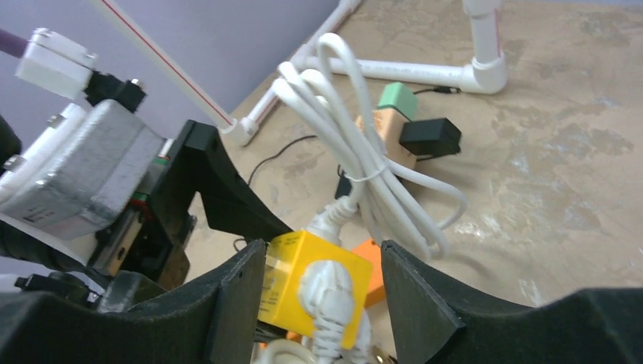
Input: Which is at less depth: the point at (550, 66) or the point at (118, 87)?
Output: The point at (118, 87).
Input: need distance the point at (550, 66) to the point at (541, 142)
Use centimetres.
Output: ~11.1 cm.
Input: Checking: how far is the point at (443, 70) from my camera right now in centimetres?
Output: ~41.8 cm.
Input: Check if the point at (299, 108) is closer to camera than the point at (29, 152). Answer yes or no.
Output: No.
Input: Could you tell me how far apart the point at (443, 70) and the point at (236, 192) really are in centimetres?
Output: ~32.8 cm.
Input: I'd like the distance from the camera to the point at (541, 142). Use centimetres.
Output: ~33.6 cm.
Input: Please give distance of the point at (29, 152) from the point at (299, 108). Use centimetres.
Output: ~10.7 cm.
